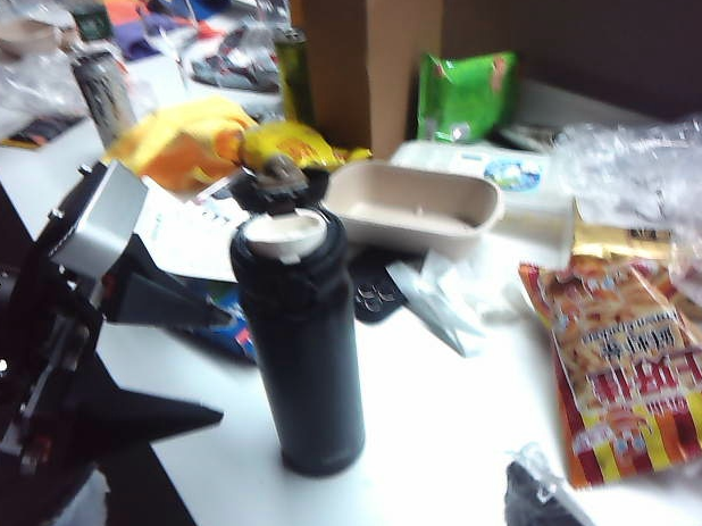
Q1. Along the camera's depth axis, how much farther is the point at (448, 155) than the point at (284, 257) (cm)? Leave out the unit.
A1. 39.0

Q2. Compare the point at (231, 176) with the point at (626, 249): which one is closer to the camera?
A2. point at (626, 249)

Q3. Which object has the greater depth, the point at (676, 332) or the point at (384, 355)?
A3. point at (384, 355)

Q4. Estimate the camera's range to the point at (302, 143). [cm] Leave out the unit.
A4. 60.4

